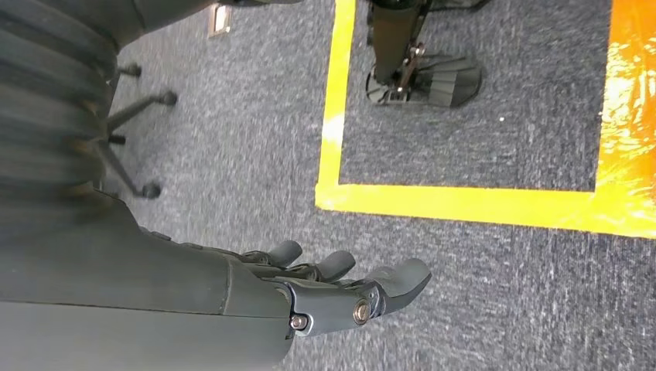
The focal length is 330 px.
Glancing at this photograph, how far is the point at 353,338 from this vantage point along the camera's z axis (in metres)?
0.789
